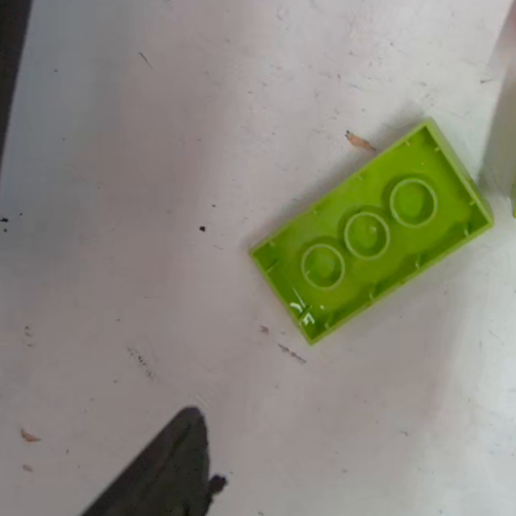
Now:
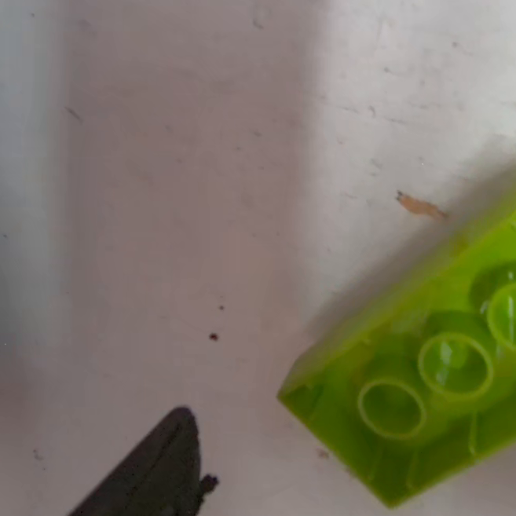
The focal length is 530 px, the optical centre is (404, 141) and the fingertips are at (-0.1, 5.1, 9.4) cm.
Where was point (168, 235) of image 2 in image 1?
[188, 148]
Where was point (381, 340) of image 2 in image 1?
[321, 215]
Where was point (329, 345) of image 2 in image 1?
[286, 224]
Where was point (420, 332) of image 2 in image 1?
[347, 212]
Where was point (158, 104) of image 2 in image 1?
[203, 58]
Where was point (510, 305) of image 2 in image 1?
[403, 194]
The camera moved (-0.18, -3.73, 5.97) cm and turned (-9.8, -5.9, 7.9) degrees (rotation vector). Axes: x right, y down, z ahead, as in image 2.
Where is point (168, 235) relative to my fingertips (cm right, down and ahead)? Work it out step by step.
Same point in image 1: (188, 148)
Lens distortion: small
Without the rotation = (188, 148) rotated by (9.8, 5.9, -7.9) degrees = (245, 84)
Parallax in y = 84 − 235 = -151 px
Pixels from centre = 84 − 141 = -57 px
Depth = (focal length × move down − pixels from centre × move ahead) ÷ parallax = (530 × (-3.73) − (-57) × 5.97) ÷ (-151) = (-1976.9 − (-340.29)) ÷ (-151) = -1636.61 ÷ (-151) = 10.8 cm
Right of the camera = (x − centre x) × depth ÷ focal length = (168 − 404) × 10.8 ÷ 530 = -4.8 cm
Down from the camera = (y − centre y) × depth ÷ focal length = (235 − 141) × 10.8 ÷ 530 = 1.9 cm
Offset = (right, down, depth) − fingertips = (-4.8, 1.9, 10.8) − (-0.1, 5.1, 9.4) = (-4.7, -3.2, 1.4) cm
Is that point where the fingertips would close? no
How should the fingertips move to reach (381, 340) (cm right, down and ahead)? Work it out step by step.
Same point in image 1: (321, 215)
Lens distortion: small
Without the rotation = (321, 215) rotated by (9.8, 5.9, -7.9) degrees = (381, 131)
Parallax in y = 131 − 340 = -209 px
Pixels from centre = 131 − 141 = -10 px
Depth = (focal length × move down − pixels from centre × move ahead) ÷ parallax = (530 × (-3.73) − (-10) × 5.97) ÷ (-209) = (-1976.9 − (-59.7)) ÷ (-209) = -1917.2 ÷ (-209) = 9.2 cm
Right of the camera ≈ -0.4 cm
Down from the camera ≈ 3.2 cm
Offset = (right, down, depth) − fingertips = (-0.4, 3.2, 9.2) − (-0.1, 5.1, 9.4) = (-0.3, -1.9, -0.2) cm
Is that point where the fingertips would close? maybe
